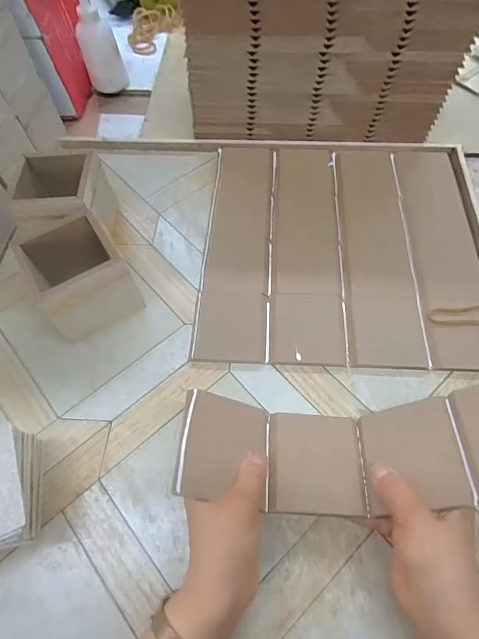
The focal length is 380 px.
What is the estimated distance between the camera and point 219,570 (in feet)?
0.859

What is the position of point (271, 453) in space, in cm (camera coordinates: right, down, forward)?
(3.0, 12.1, 34.2)

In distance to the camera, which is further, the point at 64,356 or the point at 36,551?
the point at 64,356

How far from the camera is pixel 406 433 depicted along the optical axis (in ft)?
1.069

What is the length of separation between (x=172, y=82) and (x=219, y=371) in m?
0.539

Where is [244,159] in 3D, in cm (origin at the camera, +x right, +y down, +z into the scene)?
(0.8, -23.4, 56.2)

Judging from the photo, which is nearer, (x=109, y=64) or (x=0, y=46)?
(x=0, y=46)

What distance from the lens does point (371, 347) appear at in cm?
40.9

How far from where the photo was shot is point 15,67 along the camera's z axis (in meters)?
0.509

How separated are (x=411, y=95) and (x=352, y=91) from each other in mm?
79

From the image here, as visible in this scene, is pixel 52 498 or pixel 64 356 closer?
pixel 52 498

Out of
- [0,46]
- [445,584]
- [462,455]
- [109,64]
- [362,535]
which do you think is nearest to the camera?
[445,584]

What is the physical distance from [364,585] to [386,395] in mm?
168

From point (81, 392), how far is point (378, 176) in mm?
474

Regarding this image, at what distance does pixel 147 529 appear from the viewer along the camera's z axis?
338 millimetres

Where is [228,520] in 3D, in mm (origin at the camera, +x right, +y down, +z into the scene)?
(-8, 148, 279)

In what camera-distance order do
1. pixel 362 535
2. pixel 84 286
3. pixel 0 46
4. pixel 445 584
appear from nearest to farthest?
pixel 445 584 < pixel 362 535 < pixel 84 286 < pixel 0 46

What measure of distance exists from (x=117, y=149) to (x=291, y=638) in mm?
634

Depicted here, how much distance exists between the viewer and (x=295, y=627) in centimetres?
29.7

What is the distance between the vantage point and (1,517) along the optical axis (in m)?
0.297

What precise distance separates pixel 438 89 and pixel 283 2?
0.225m

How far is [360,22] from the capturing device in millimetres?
434

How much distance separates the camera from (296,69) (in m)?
0.483
